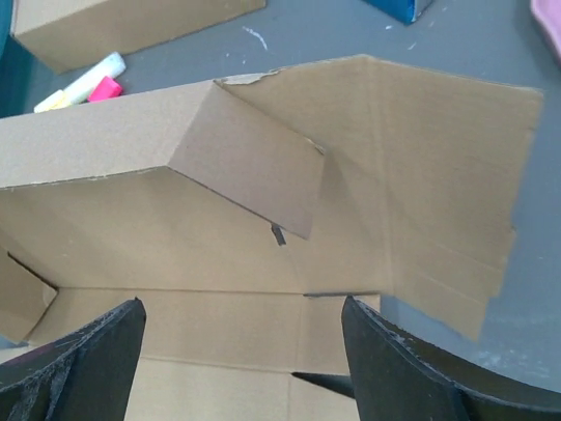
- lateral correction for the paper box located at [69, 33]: 18 centimetres to the left
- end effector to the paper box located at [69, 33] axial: 36 centimetres
